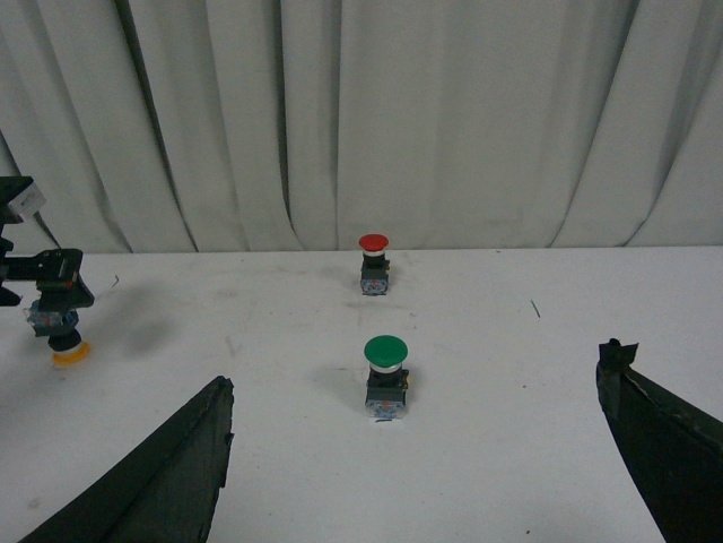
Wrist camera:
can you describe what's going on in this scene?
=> a few push buttons with coloured caps are on a white surface in front of a pale grey curtain. two stand upright near the middle, while another is tilted at the left edge by a black gripper-like device. two dark jaws poke in from the lower left and right.
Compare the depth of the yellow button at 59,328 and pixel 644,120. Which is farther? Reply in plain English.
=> Between the yellow button at 59,328 and pixel 644,120, the one lying at greater depth is pixel 644,120.
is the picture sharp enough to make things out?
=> yes, it's fairly clear and the objects are easy to make out.
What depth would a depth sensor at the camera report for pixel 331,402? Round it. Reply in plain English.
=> The camera is separated from pixel 331,402 by 44 centimetres.
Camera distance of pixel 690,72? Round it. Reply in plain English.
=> Looking through the camera, pixel 690,72 is about 54 centimetres away.
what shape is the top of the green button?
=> it's round, like a flat disc.
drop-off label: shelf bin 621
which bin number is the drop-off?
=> it's bin 621.
